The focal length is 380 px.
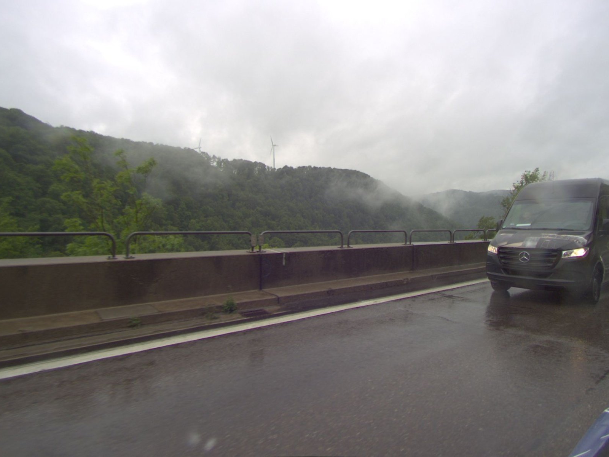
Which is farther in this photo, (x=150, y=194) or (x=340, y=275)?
(x=150, y=194)

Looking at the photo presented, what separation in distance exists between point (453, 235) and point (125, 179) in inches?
411

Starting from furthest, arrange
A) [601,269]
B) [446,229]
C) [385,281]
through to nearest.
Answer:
[446,229] → [385,281] → [601,269]

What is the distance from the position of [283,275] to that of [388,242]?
13.1 feet

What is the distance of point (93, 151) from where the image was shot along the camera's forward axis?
34.7 ft

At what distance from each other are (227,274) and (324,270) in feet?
7.96

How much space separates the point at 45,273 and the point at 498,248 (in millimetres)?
8198

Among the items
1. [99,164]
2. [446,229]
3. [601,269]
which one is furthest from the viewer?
[446,229]

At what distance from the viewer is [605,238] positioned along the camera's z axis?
754 centimetres

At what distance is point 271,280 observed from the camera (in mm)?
7649

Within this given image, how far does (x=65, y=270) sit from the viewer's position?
546 centimetres

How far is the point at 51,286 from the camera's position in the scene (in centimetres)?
535

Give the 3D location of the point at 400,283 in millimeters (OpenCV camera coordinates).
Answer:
(2361, 1280, 9170)

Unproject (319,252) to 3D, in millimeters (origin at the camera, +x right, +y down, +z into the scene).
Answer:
(340, 515, 8360)

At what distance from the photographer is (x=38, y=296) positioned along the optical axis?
5.25 m

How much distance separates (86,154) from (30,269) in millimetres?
6403

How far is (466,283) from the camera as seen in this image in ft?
30.9

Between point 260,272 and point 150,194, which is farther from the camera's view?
point 150,194

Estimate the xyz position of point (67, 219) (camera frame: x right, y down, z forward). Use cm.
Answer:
(-668, -26, 1082)

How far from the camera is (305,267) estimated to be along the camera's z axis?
321 inches

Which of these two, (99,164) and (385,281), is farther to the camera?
(99,164)

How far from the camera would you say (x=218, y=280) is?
6.91m

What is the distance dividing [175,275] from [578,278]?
730cm
